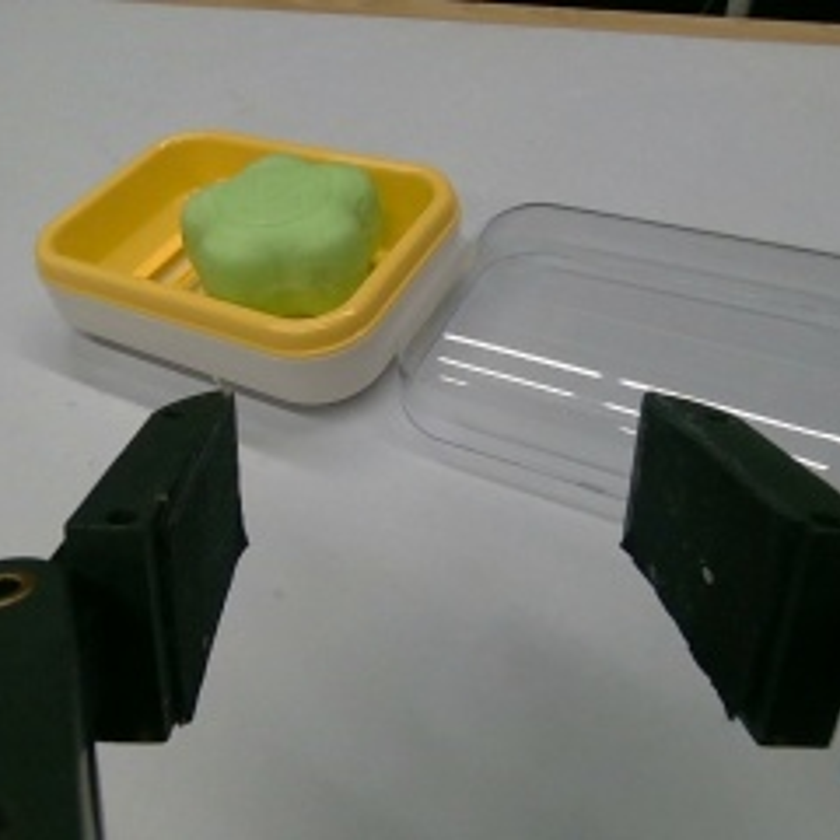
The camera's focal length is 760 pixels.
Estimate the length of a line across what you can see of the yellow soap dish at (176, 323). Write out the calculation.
Real size ~ 13.7 cm
Opposite edges: (47, 228), (439, 298)
Size in pixels = sqrt((439 - 47)**2 + (298 - 228)**2) = 398 px
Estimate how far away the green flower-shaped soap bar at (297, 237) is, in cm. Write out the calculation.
Real size ~ 6.1 cm
Opposite edges: (182, 219), (372, 250)
Size in pixels = sqrt((372 - 182)**2 + (250 - 219)**2) = 193 px
Distance from the camera = focal length * real size / size in pixels = 760 * 6.1 / 193 = 24.0 cm
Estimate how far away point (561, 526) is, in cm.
19.8
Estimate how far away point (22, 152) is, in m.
0.39
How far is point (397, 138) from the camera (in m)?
0.35
